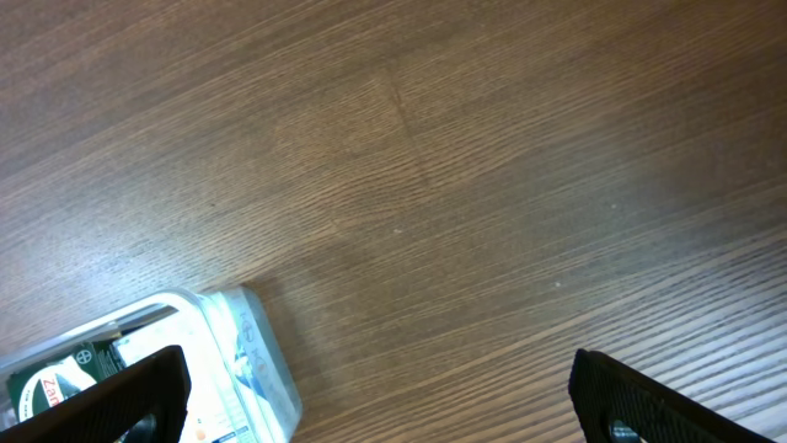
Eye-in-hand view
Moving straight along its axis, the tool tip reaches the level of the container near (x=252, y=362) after 5.0 in.
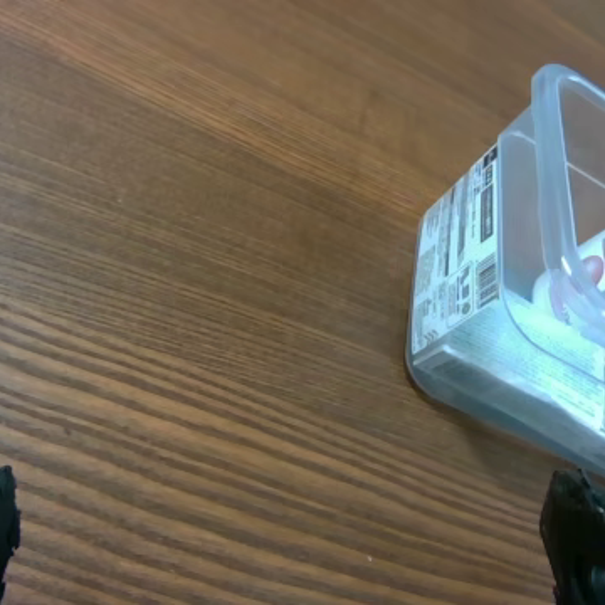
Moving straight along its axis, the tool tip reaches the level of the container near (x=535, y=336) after 4.8 in.
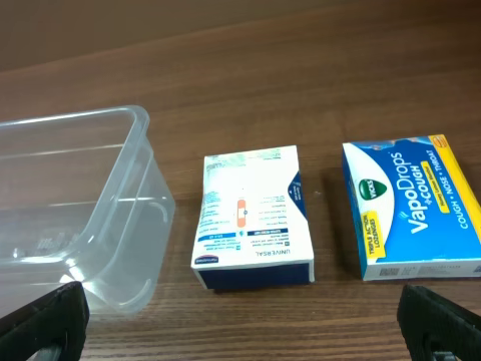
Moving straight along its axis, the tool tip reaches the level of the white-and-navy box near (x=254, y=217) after 4.9 in.
